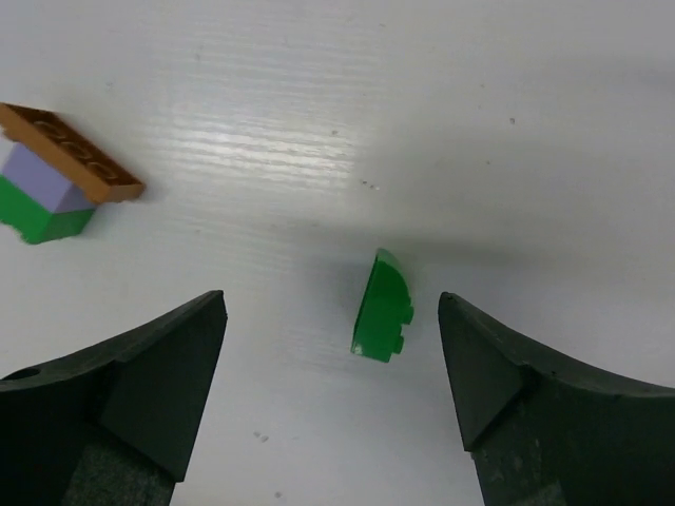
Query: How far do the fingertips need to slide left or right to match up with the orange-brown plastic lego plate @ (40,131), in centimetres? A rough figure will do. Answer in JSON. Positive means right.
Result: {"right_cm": -14}
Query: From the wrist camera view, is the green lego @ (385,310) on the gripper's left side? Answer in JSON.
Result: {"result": false}
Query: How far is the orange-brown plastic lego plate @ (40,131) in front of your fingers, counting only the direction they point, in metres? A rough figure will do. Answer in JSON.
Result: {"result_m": 0.09}
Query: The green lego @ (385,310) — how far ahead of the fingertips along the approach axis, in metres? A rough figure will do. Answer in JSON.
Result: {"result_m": 0.02}
